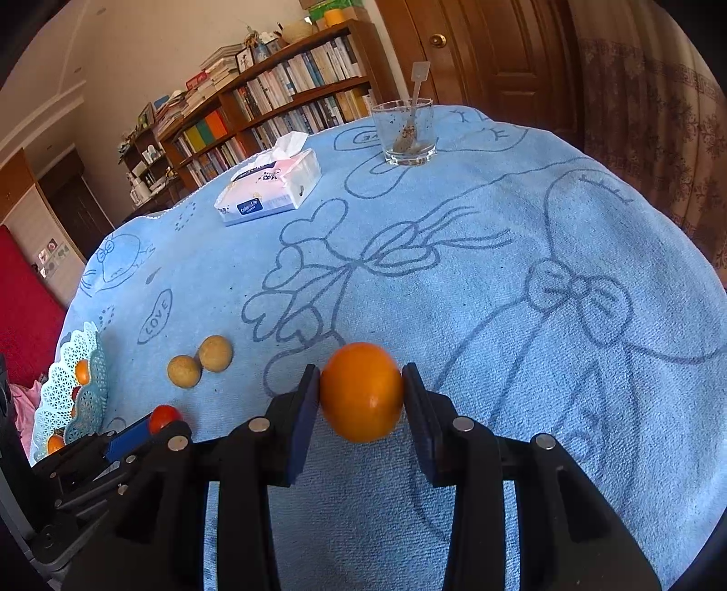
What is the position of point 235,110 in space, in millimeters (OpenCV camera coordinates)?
(-686, -1029, 1153)

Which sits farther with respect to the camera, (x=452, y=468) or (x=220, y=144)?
(x=220, y=144)

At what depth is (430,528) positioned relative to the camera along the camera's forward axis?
87 millimetres

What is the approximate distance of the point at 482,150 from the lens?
0.884ft

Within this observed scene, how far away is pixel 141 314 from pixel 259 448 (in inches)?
13.30

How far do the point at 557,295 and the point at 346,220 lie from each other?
0.621 feet

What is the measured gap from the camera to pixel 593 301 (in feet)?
0.390

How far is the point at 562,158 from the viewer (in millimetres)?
199

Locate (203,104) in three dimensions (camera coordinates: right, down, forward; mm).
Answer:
(-890, -1096, 1103)

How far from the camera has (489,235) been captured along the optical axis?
0.187m

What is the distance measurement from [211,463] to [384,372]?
7.3cm

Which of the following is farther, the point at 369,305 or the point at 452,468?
the point at 369,305

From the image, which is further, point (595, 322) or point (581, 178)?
point (581, 178)

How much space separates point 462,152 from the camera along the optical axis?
0.282 m

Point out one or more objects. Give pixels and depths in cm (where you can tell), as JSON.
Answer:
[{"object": "basket", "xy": [86, 363]}, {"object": "tomato", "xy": [164, 416], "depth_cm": 14.1}, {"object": "orange", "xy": [361, 390], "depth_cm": 10.4}]

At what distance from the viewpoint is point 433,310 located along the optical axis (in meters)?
0.162

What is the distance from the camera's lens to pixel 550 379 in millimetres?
112

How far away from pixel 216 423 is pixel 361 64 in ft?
4.112
